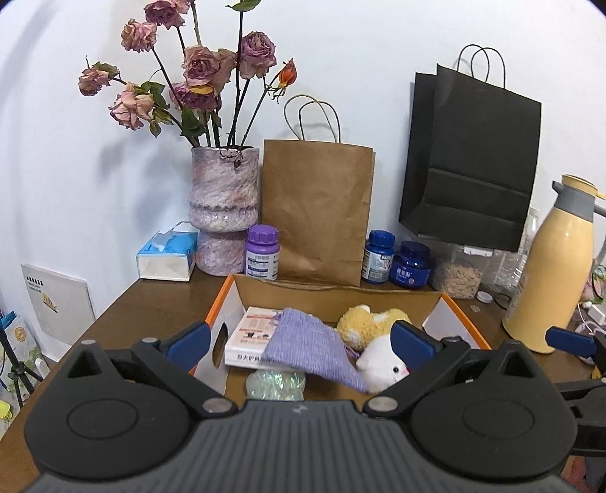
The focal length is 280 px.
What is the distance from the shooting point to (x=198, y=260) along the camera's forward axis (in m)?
0.532

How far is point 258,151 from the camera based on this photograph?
1.584 ft

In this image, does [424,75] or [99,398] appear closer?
[99,398]

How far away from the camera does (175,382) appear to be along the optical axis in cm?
6.6

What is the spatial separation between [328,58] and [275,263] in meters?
0.423

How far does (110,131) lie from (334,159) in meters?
0.548

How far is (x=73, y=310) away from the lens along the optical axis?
72.7 centimetres

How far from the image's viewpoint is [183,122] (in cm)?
41.6

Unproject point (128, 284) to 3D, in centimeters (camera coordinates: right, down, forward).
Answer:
(-48.6, 8.8, 68.4)

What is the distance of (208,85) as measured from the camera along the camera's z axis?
325 mm

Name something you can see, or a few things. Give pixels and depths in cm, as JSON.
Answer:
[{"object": "cluttered wooden table", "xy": [152, 303], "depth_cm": 41.0}, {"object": "black paper bag", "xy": [474, 159], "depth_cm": 42.7}, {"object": "open cardboard box", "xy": [333, 300], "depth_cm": 40.4}, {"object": "brown paper bag", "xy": [316, 212], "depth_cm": 51.1}, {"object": "purple knitted pouch", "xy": [314, 341], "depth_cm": 27.9}]

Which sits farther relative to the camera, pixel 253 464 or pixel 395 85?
pixel 395 85

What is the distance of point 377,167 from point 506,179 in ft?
0.889

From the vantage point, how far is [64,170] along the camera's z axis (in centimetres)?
56.3

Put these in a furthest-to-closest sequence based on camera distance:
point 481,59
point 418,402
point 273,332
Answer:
point 481,59 → point 273,332 → point 418,402

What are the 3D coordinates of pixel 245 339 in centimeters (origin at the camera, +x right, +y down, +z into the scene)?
(-5.5, 8.7, 27.0)

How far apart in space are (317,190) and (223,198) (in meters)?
0.168

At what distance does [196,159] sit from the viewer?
1.450 ft
